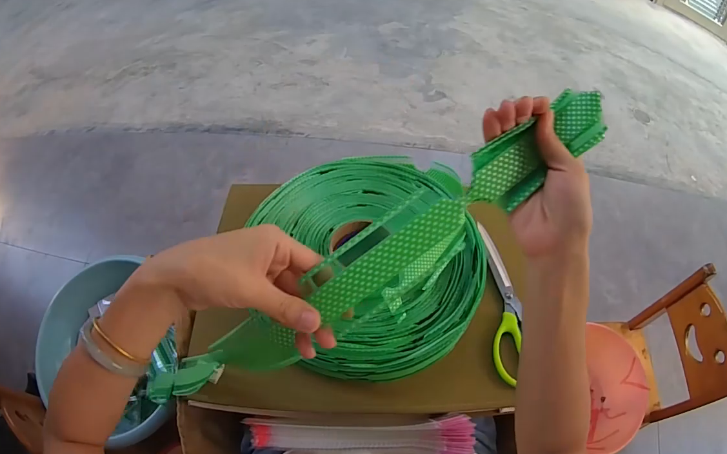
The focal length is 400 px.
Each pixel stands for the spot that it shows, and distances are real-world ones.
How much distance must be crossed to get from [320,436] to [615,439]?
51.6 centimetres

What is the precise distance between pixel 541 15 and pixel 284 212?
2372 mm

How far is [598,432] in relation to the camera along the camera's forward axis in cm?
56.1

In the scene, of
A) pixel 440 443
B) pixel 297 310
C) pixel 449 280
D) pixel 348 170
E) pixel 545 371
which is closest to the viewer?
pixel 297 310

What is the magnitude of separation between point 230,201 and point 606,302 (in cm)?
106.7

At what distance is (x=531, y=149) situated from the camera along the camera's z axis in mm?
272

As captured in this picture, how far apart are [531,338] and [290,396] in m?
0.282

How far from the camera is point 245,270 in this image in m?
0.239

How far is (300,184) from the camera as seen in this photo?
550 millimetres

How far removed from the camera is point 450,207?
261 mm

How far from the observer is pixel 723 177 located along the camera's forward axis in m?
1.369

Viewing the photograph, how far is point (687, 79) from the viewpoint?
6.117ft

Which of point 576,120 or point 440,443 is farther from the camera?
point 440,443

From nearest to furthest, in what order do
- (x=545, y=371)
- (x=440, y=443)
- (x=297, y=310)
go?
(x=297, y=310)
(x=545, y=371)
(x=440, y=443)

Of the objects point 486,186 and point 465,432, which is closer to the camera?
point 486,186

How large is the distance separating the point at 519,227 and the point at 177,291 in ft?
0.771

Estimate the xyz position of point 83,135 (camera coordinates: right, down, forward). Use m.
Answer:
(-1.210, -0.396, 1.363)

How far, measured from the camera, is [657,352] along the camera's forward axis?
0.940 meters

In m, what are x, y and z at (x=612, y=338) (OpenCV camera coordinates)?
(0.451, 0.203, 0.598)

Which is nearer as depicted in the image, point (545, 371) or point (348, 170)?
point (545, 371)

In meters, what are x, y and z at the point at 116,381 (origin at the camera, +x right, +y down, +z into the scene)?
(-0.189, 0.115, 0.241)

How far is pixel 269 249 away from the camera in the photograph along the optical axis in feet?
0.835

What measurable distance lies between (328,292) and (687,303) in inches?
26.95
